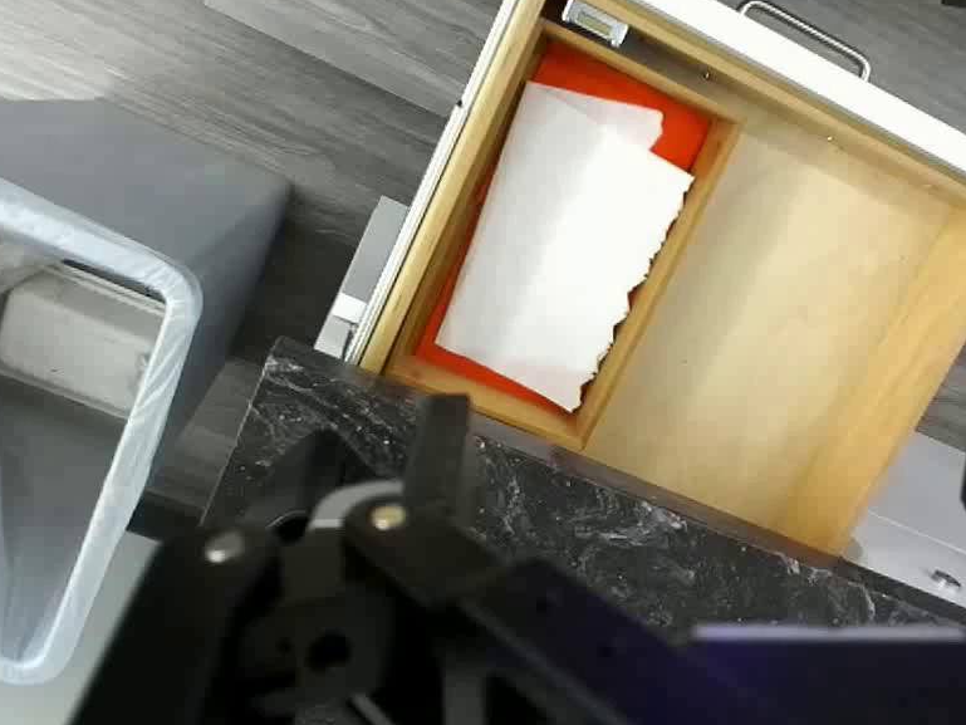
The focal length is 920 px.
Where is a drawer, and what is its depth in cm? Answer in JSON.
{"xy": [851, 230], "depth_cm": 70.2}
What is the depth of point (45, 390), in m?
1.066
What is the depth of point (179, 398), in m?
0.726
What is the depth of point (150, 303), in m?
1.061
